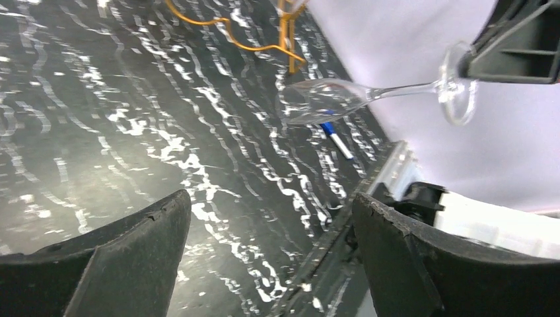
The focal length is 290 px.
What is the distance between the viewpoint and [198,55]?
0.457m

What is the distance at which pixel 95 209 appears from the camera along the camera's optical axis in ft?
1.039

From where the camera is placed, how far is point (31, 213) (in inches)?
11.12

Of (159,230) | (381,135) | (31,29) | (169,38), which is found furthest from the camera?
(381,135)

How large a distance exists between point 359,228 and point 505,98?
66.7cm

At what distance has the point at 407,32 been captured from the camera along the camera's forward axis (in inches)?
25.04

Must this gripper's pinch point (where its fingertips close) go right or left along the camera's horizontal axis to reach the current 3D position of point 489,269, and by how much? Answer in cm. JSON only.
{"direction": "right", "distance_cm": 4.3}

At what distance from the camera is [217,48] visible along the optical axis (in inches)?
19.12

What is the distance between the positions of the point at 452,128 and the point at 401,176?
0.543 ft

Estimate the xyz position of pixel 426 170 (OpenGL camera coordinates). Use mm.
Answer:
(424, -26, -794)

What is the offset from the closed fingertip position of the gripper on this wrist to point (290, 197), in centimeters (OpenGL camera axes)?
(3.0, -4.5, -34.5)

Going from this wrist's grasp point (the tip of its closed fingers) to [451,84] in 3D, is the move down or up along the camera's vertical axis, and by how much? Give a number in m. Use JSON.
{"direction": "up", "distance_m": 0.078}

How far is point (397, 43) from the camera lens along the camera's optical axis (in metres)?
0.661

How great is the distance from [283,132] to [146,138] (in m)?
0.241

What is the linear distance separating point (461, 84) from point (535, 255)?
1.151ft

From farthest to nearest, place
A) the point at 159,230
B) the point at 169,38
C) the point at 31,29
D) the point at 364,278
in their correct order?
1. the point at 364,278
2. the point at 169,38
3. the point at 31,29
4. the point at 159,230

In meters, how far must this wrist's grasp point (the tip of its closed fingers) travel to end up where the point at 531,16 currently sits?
0.263

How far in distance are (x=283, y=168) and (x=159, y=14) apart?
0.314 m

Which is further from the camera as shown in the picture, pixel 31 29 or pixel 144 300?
pixel 31 29

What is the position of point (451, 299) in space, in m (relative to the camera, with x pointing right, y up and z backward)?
(0.041, -0.032, -0.065)

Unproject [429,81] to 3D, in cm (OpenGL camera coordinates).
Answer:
(36.2, 18.7, -66.3)

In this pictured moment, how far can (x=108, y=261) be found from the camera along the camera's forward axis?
0.243ft

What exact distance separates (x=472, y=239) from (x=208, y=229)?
0.417 metres

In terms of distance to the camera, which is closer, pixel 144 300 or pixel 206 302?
pixel 144 300

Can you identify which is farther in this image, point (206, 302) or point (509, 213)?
point (509, 213)

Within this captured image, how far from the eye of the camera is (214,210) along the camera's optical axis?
40.3 centimetres

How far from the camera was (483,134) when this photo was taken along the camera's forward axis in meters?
0.660
